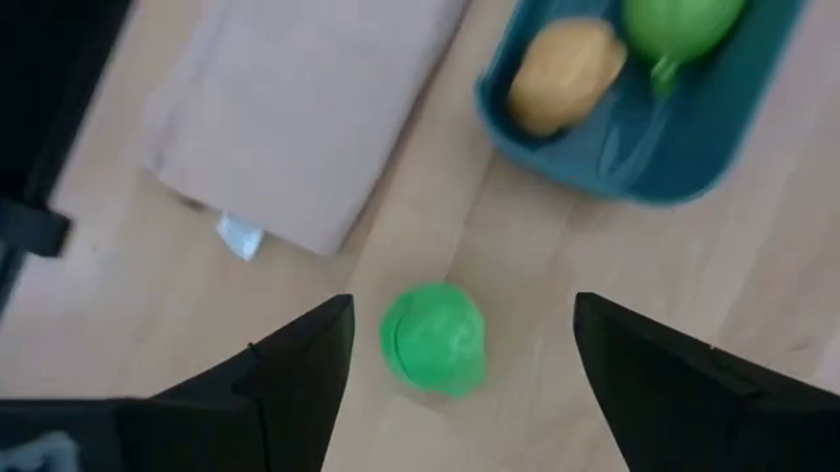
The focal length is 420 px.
Could a parallel gripper set to 11 cm close around the green ball at (433, 321)?
Answer: Yes.
From the camera, how far is the green ball at (433, 321), in cm?
Answer: The camera is 17.6 cm from the green ball at (433, 321).
